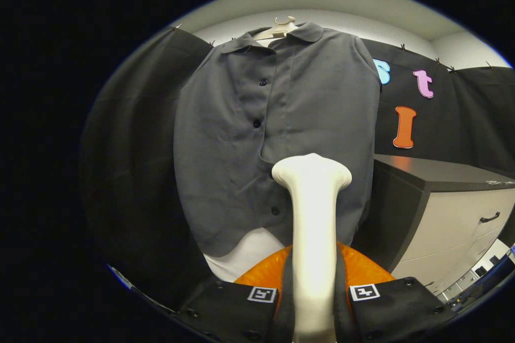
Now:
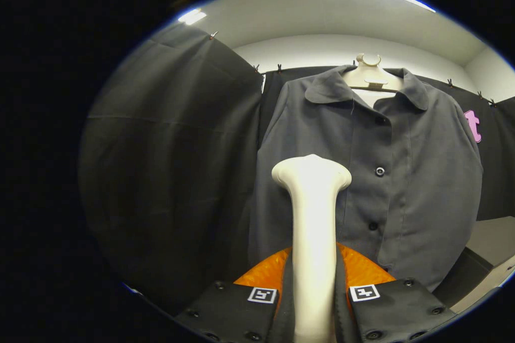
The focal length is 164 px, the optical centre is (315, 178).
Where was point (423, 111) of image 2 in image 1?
[312, 42]
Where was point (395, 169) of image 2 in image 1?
[276, 82]
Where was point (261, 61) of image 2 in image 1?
[218, 38]
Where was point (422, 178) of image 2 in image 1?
[303, 85]
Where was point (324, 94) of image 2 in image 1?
[234, 47]
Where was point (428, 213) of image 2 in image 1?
[310, 113]
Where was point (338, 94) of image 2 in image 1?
[242, 44]
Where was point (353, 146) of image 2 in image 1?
[245, 73]
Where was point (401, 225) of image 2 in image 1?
[282, 125]
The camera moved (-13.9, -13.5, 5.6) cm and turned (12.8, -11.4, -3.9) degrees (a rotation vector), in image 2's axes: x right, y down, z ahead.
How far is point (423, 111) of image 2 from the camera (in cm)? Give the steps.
In image 1: (312, 42)
Lens distortion: too large to triangulate
Depth ≈ 24.4 cm
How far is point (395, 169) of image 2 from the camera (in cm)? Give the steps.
In image 1: (276, 82)
Lens distortion: too large to triangulate
Depth ≈ 25.0 cm
